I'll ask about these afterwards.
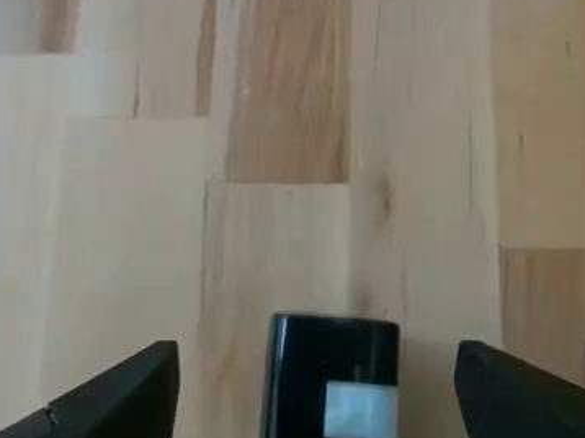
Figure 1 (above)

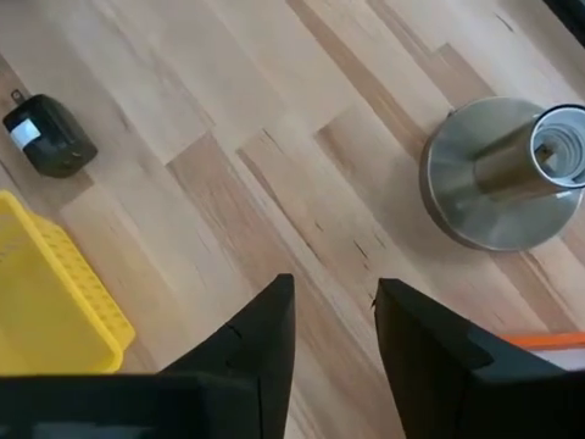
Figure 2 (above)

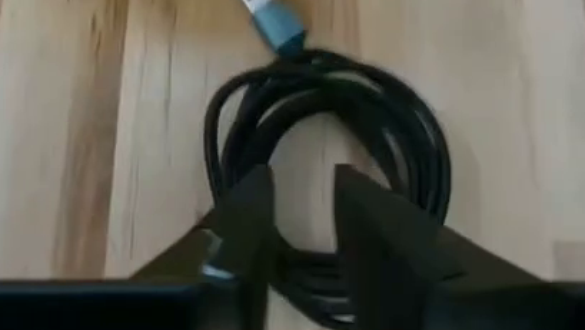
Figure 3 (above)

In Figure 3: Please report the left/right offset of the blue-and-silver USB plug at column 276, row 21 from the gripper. Left by 0.7 cm
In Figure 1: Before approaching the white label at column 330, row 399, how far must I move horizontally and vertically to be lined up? Right by 0.2 cm; down by 1.7 cm
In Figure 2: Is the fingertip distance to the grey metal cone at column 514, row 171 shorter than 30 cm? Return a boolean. True
